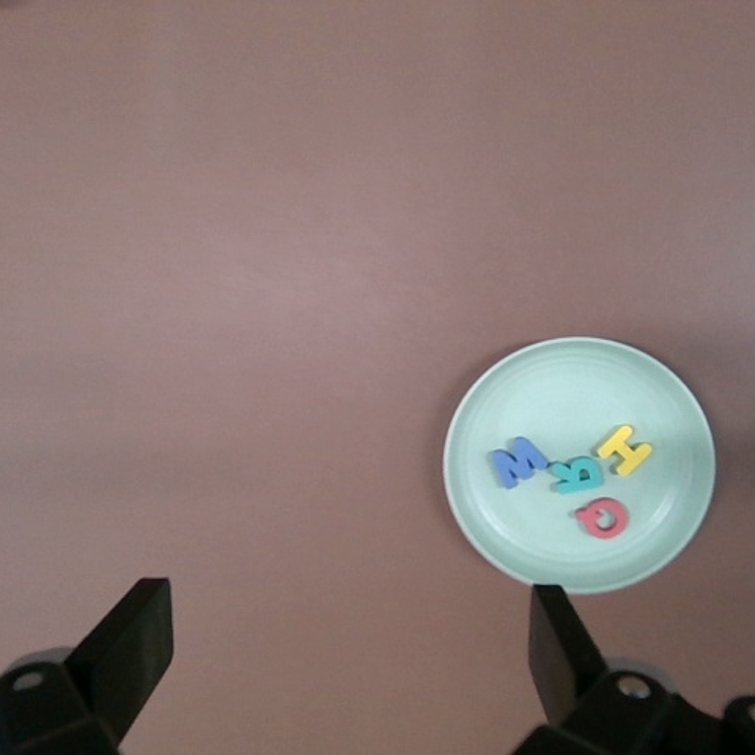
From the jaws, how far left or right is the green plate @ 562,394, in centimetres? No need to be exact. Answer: Right by 15 centimetres
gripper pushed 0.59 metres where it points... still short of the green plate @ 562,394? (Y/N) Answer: N
